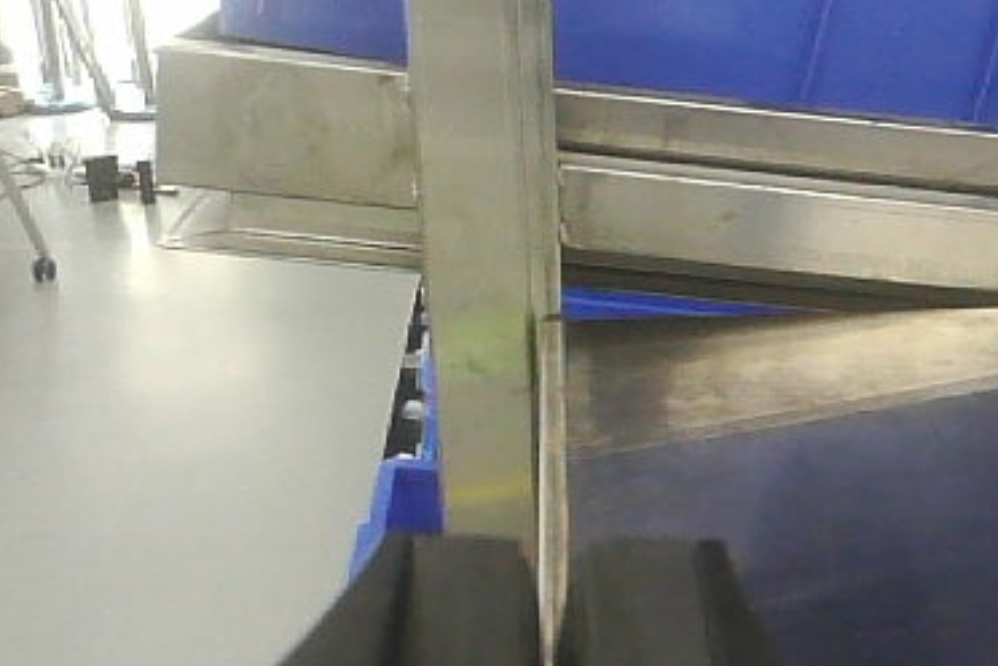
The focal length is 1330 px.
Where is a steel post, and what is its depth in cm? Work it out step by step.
Position in the image: (481, 138)
Edge pixels: (423, 235), (557, 230)
Span in the image = sqrt((557 - 423)**2 + (235 - 230)**2) = 134 px
Actual span ~ 6.0 cm
Depth = focal length * actual span / span in the image = 1330 * 6.0 / 134 = 59.6 cm
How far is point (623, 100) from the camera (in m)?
0.63
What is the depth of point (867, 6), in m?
0.70
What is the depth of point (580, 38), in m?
0.70
